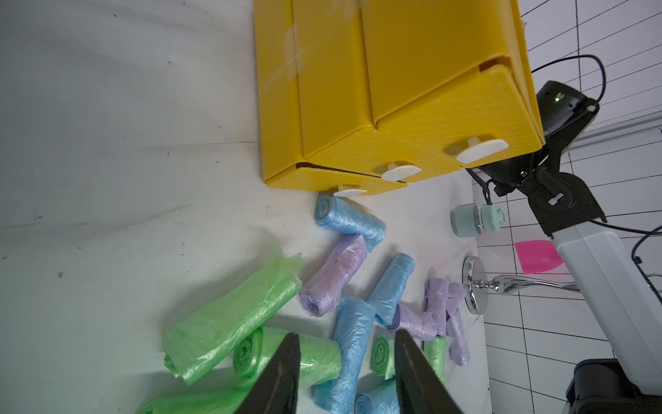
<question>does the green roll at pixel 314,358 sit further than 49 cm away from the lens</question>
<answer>No</answer>
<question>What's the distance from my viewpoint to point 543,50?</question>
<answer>I'd say 44.7 cm.</answer>
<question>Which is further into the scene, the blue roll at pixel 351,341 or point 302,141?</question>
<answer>The farther one is the blue roll at pixel 351,341.</answer>
